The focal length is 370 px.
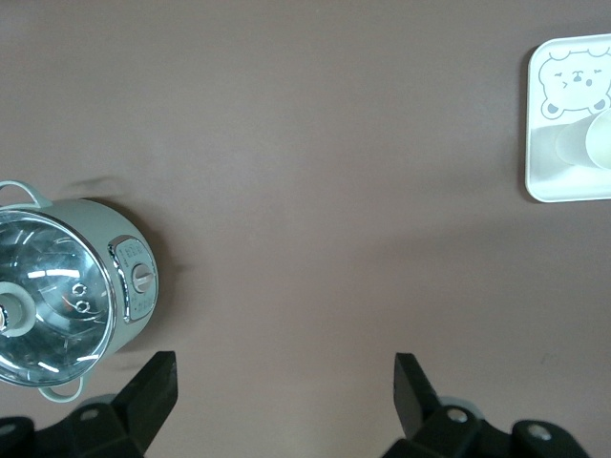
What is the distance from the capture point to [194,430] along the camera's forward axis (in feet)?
2.11

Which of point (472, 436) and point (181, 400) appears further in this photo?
point (181, 400)

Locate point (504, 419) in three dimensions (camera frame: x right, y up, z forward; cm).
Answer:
(32.0, -30.4, 59.8)

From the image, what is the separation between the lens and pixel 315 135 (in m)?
0.55

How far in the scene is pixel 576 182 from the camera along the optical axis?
1.740 ft

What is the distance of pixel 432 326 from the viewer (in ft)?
1.91

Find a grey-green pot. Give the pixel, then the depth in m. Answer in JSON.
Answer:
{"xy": [67, 297], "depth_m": 0.536}

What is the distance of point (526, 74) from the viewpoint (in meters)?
0.51

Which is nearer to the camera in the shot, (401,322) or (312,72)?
(312,72)

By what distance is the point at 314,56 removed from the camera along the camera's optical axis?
20.84 inches

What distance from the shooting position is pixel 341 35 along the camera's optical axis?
1.713ft

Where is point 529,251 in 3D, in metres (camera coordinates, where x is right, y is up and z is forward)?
(0.332, -0.027, 0.552)

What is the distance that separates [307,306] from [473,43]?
454 mm

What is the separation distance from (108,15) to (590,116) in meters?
0.69

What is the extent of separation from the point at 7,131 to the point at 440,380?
79.6 cm

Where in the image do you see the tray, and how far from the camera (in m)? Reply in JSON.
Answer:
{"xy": [539, 181], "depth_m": 0.533}

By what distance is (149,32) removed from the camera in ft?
1.77

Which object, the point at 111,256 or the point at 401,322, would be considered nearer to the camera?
the point at 111,256

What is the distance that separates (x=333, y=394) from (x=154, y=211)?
41.7cm
